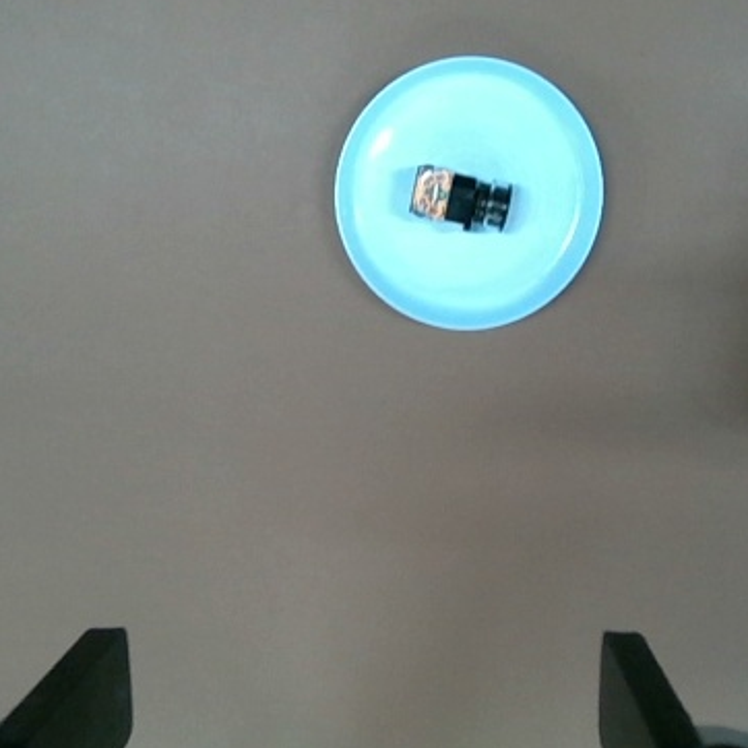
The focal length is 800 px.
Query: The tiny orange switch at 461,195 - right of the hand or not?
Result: Yep
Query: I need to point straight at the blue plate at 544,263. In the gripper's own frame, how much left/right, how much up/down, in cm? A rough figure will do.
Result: 10 to the right, 10 up
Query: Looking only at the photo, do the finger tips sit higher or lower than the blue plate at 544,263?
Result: Lower
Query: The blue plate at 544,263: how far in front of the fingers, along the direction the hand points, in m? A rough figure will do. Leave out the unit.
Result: 0.42
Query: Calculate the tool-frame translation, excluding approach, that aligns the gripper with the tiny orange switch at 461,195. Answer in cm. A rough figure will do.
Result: 4 to the right, 15 up
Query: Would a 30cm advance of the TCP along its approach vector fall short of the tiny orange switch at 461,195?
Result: Yep
